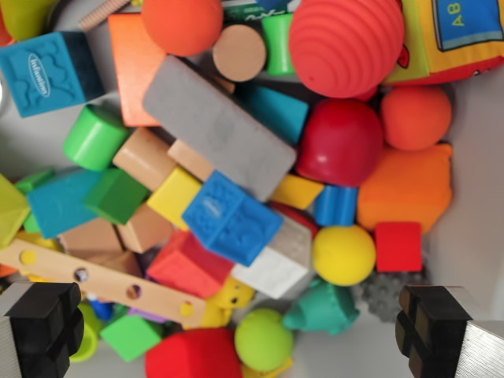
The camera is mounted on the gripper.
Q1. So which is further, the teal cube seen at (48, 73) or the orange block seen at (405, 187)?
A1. the orange block

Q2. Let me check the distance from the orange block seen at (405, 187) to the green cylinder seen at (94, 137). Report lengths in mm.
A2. 274 millimeters

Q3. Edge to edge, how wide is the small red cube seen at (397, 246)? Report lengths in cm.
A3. 4.2 centimeters

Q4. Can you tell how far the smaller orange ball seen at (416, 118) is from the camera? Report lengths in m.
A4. 0.329 meters

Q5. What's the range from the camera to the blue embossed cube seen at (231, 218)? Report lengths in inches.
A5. 12.3 inches

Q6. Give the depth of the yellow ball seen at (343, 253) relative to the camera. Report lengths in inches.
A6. 14.8 inches

